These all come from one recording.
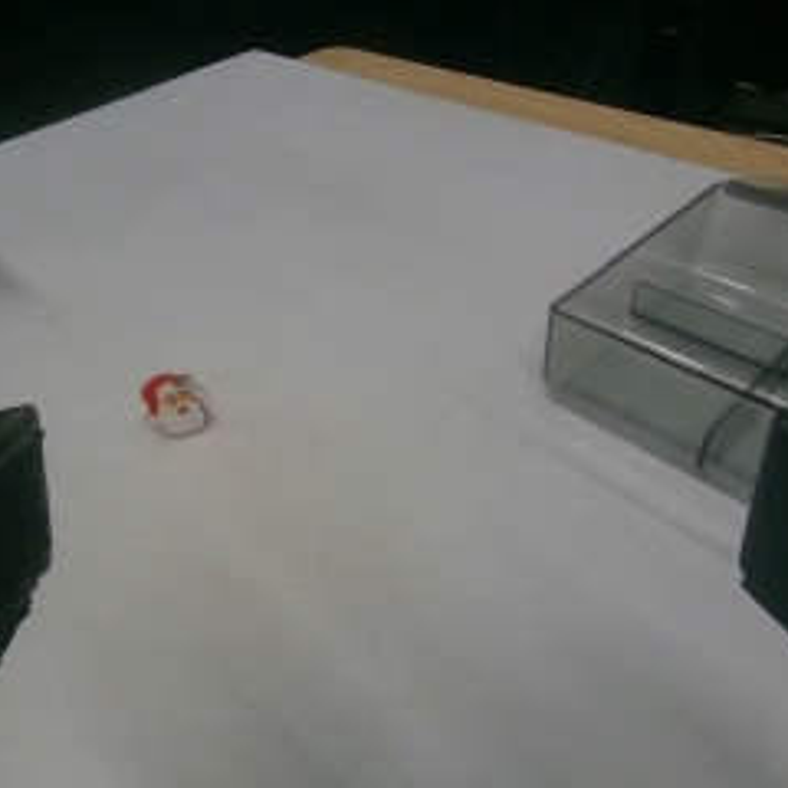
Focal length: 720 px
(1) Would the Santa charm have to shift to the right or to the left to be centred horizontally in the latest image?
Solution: Right.
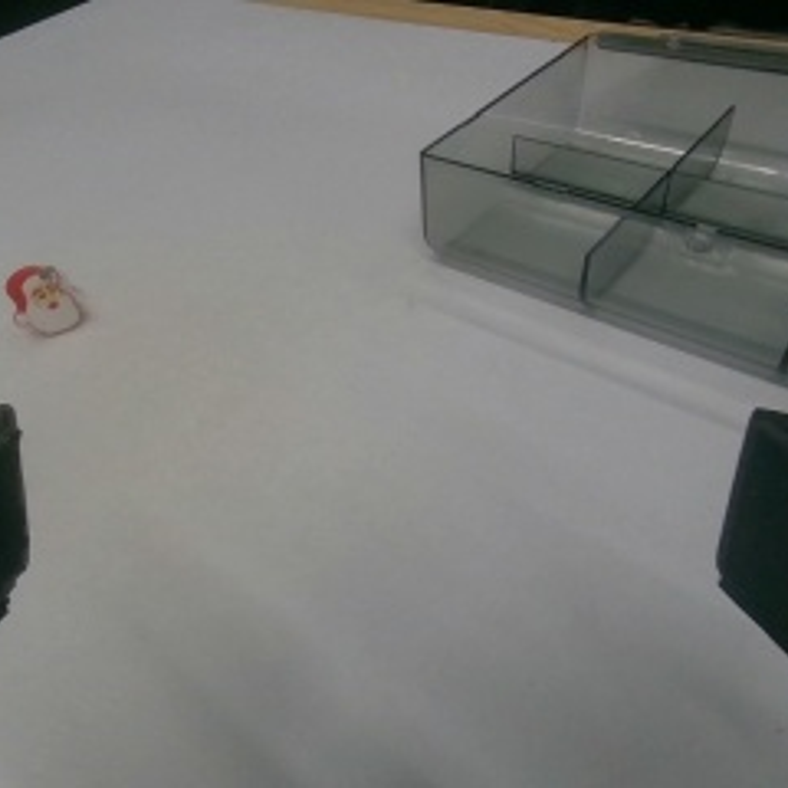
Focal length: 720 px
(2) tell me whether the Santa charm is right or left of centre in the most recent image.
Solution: Left.
